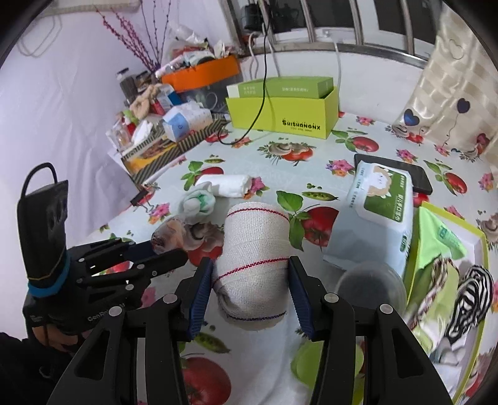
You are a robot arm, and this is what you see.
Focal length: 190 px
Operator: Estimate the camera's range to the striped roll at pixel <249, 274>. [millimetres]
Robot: 99 millimetres.
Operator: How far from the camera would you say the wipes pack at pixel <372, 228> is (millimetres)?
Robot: 162 millimetres.
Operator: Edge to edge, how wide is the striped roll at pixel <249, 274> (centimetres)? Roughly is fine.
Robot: 4 centimetres.
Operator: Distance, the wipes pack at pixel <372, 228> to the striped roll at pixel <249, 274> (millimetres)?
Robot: 139 millimetres.
